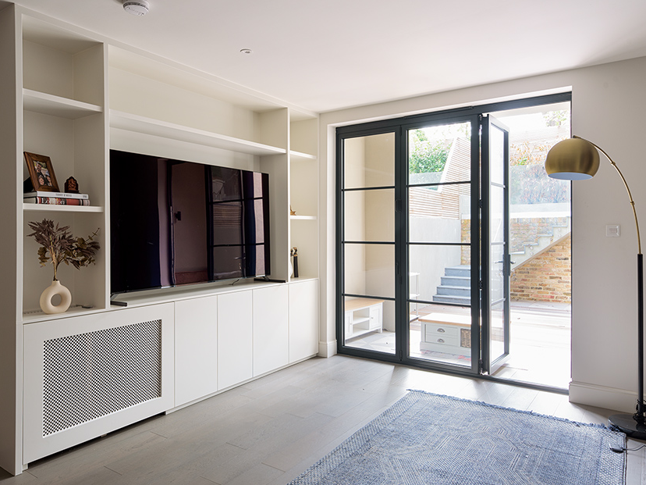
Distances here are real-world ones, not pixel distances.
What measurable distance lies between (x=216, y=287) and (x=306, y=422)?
145cm

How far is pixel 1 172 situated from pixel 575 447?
363cm

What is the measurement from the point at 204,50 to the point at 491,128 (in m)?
2.51

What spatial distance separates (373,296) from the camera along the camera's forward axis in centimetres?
468

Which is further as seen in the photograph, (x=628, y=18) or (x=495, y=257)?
(x=495, y=257)

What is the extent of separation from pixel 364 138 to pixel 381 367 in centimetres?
227

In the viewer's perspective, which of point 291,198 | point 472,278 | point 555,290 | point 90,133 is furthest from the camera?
point 555,290

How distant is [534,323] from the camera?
21.5 ft

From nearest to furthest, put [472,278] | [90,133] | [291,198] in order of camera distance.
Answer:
[90,133], [472,278], [291,198]

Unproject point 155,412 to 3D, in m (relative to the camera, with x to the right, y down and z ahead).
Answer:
(-1.14, 1.15, 3.06)

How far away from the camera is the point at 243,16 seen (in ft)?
8.47

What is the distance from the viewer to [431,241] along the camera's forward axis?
4327 mm

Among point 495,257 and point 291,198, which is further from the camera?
point 291,198

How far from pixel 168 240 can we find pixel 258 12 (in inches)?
64.3

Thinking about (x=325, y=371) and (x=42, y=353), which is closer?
(x=42, y=353)

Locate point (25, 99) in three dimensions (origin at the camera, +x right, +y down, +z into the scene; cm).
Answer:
(-166, -80, 248)

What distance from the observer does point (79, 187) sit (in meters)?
2.91

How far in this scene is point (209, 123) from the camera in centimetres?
398

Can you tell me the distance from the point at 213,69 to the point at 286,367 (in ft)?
8.82

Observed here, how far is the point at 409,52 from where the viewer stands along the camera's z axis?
3.16m

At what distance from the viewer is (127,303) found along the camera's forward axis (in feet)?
9.73

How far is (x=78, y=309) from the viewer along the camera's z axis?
9.09 ft

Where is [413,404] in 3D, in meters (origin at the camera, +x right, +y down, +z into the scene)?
(0.66, 1.19, 3.39)
